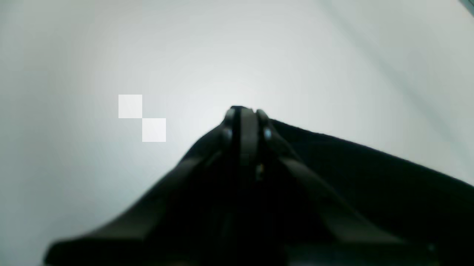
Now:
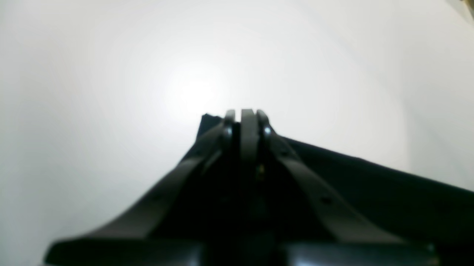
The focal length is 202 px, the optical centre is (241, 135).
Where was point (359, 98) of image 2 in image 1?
out of view
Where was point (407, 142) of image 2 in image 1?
out of view
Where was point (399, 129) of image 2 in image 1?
out of view
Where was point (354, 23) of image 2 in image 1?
out of view
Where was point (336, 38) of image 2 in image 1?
out of view
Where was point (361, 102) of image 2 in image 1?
out of view
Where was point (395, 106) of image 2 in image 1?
out of view
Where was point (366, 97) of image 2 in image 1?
out of view
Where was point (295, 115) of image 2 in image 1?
out of view
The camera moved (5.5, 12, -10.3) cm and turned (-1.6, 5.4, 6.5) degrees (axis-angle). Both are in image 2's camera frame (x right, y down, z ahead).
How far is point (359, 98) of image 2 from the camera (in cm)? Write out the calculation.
In image 1: out of view, so can't triangulate
Depth by eye ≈ 26.2 cm
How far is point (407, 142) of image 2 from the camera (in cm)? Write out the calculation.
In image 1: out of view, so can't triangulate
Depth by eye ≈ 26.1 cm
